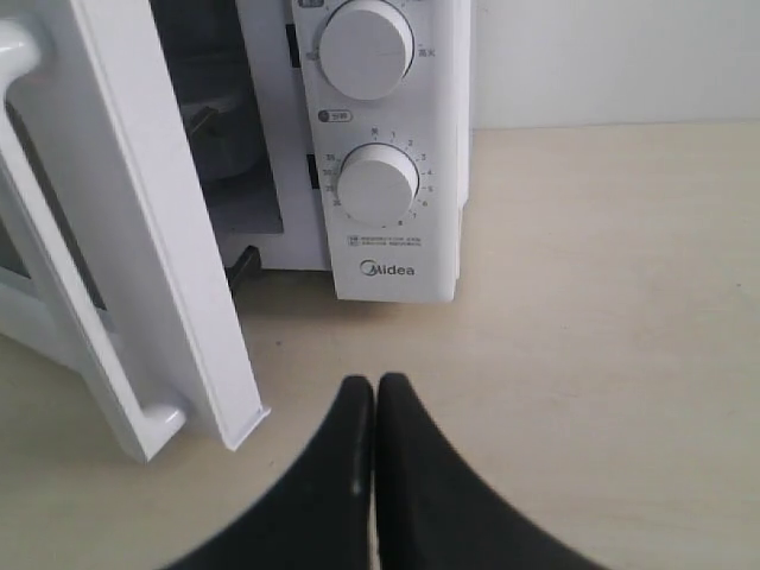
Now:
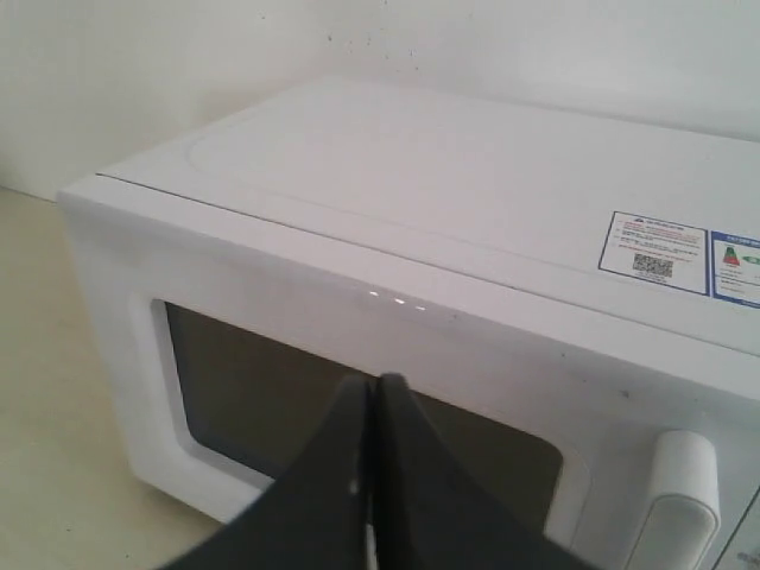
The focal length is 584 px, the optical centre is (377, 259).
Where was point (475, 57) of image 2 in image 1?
out of view
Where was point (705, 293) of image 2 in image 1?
out of view
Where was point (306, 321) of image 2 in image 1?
out of view
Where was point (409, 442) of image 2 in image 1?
on the gripper
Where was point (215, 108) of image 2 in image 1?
out of view
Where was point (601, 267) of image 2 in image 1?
out of view
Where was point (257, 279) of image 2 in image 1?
out of view
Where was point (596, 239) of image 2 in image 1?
out of view
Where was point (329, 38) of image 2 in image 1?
out of view
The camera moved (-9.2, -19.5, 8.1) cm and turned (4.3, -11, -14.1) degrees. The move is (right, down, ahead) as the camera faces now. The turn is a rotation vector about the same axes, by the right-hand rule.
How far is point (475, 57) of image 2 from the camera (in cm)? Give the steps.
Match in image 1: out of view, so can't triangulate
Depth ≈ 50.7 cm
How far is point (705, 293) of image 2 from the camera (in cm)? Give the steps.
Match in image 1: out of view, so can't triangulate
Depth ≈ 25.5 cm
